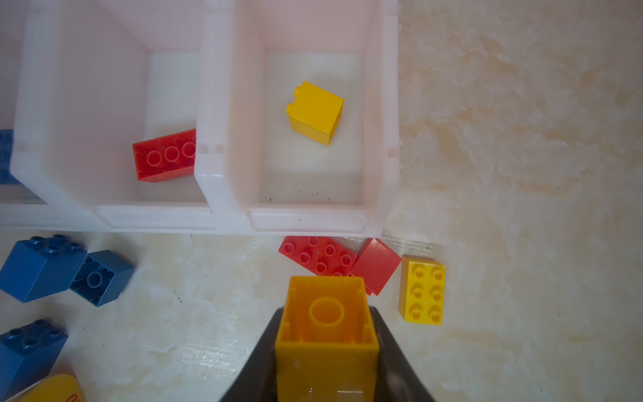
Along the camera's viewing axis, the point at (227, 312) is 22 centimetres out.
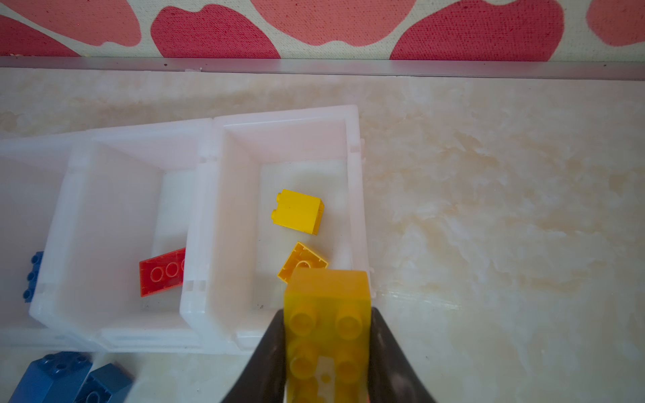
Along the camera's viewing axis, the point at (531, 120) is 24 centimetres out.
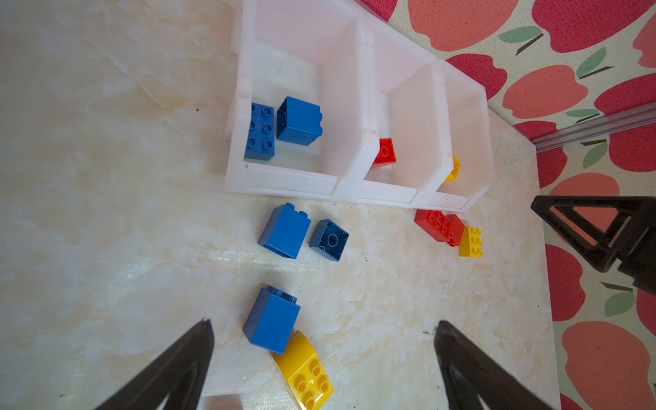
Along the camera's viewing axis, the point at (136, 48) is 20 centimetres out.
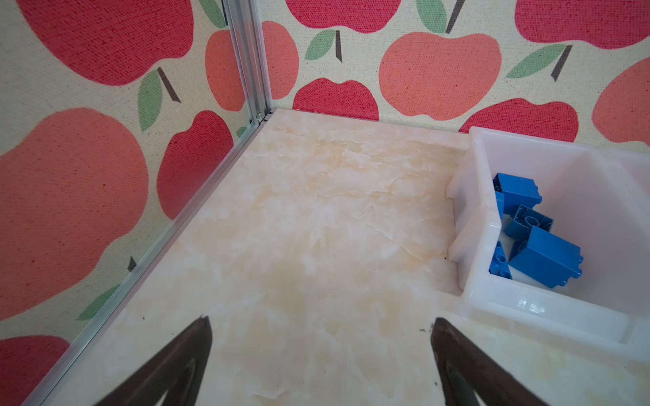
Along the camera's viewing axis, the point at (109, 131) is 23 centimetres out.
